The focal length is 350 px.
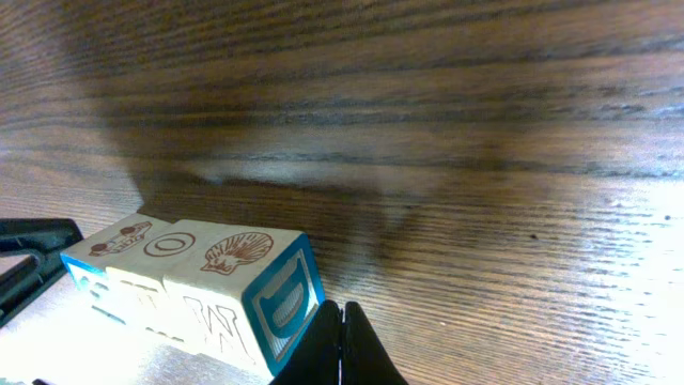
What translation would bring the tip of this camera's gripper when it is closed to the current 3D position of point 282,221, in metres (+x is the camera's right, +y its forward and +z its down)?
(-0.017, 0.012, -0.025)

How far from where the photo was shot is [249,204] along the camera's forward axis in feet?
0.363

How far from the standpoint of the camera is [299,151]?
0.303 ft

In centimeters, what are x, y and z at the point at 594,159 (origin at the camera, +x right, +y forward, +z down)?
(4.6, 6.2, -0.6)

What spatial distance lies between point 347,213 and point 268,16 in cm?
5.2

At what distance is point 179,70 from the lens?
10.0 cm

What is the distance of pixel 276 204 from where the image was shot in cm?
10.5

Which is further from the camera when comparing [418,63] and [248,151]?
[248,151]

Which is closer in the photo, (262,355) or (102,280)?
(262,355)

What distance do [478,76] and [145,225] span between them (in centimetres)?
12.6

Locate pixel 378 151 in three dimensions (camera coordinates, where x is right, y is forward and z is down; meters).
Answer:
(0.009, 0.082, -0.009)

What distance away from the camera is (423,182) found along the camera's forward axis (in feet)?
0.261

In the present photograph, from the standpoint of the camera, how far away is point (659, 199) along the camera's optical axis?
2.37 inches

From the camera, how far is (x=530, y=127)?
2.56 inches

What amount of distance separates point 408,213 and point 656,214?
0.151ft

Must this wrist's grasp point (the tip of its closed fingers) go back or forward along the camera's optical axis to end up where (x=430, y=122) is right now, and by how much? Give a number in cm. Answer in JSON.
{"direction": "back", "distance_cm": 2.2}

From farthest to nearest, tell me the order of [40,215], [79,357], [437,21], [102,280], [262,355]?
[79,357] → [40,215] → [102,280] → [262,355] → [437,21]

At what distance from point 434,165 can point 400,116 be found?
0.52 inches

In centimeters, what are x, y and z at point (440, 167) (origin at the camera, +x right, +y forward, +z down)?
(2.2, 7.6, -0.5)

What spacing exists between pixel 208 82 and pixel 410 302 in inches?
3.29

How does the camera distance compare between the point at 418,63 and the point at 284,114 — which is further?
the point at 284,114

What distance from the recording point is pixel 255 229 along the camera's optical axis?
11.0cm

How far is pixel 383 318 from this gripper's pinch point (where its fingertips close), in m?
0.017

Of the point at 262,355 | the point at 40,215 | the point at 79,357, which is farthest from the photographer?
the point at 79,357

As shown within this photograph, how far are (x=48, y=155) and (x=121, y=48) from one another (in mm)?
93

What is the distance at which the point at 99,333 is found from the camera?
24.5cm

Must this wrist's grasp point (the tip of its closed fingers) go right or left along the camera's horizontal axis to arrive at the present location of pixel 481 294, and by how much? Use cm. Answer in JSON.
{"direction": "right", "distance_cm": 3.5}
